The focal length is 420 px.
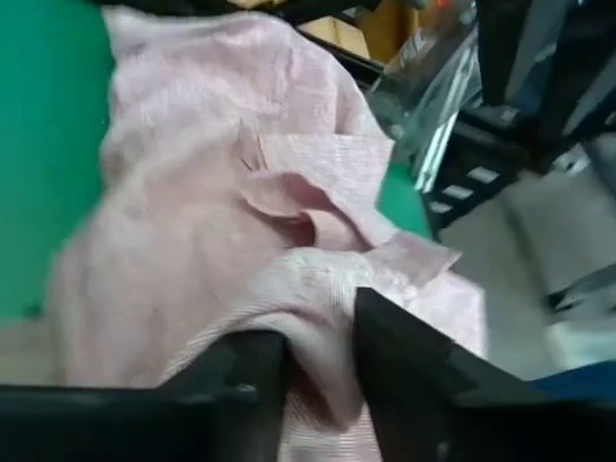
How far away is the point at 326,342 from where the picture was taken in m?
0.091

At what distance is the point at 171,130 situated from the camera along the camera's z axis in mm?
261

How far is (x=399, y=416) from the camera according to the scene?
2.96 inches

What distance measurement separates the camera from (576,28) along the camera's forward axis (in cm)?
19.6

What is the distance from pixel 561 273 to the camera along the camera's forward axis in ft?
7.662

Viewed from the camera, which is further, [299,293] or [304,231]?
[304,231]

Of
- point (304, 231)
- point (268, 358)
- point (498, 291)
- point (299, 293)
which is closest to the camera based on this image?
point (268, 358)

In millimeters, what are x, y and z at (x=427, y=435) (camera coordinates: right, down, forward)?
(18, 31, 65)

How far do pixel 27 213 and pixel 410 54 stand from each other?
0.367m

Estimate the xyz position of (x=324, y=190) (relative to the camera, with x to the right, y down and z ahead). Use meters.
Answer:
(0.009, -0.024, 0.254)

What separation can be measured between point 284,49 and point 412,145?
0.185 meters

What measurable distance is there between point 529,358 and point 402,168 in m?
1.696

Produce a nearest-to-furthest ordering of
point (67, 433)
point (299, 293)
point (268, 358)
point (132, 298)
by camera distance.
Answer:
1. point (67, 433)
2. point (268, 358)
3. point (299, 293)
4. point (132, 298)

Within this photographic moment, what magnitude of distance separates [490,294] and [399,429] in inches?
80.25

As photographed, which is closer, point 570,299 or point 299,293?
point 299,293

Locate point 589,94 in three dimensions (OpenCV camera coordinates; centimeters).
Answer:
(11.1, -5.4, 17.4)

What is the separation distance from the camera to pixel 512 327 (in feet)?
6.183

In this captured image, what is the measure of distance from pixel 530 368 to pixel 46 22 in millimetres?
2009

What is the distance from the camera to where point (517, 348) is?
1829 millimetres

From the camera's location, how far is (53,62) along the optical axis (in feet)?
0.999

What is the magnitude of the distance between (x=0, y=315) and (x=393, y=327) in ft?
0.721

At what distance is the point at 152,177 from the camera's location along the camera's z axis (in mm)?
219

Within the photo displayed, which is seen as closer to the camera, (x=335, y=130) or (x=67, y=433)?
(x=67, y=433)
